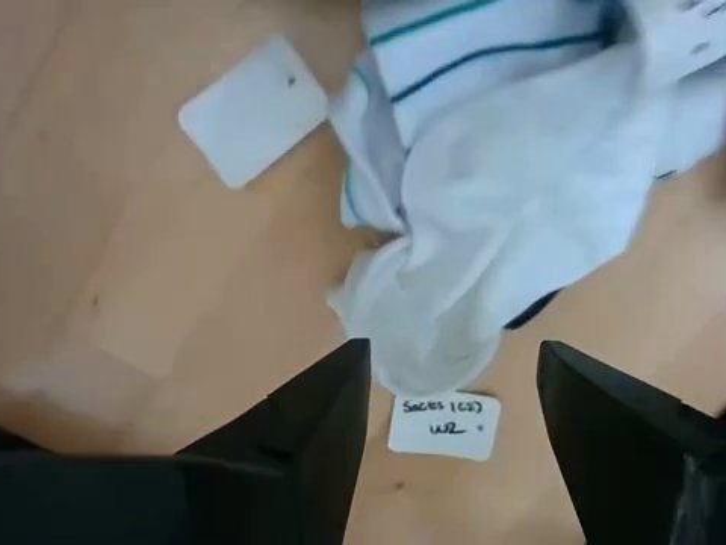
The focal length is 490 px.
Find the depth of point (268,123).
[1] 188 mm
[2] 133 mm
[1]
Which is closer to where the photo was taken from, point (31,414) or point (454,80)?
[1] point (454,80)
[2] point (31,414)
[1]
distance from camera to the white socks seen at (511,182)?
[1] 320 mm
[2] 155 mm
[2]
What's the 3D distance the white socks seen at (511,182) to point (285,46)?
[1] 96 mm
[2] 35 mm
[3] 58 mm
[1]
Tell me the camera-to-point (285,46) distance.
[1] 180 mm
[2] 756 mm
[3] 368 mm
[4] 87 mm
[1]
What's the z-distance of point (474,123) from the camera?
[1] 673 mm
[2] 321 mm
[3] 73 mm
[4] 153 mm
[4]
